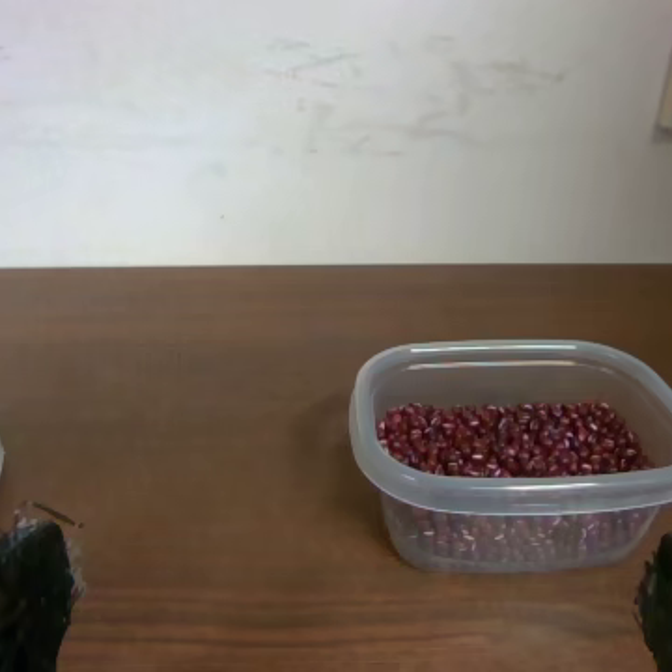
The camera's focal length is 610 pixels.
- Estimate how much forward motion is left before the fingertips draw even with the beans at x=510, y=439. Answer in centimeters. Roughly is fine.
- 20 centimeters
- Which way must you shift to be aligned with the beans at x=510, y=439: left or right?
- right
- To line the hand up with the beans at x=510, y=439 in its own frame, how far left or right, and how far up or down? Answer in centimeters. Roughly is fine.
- 8 centimeters right and 11 centimeters down
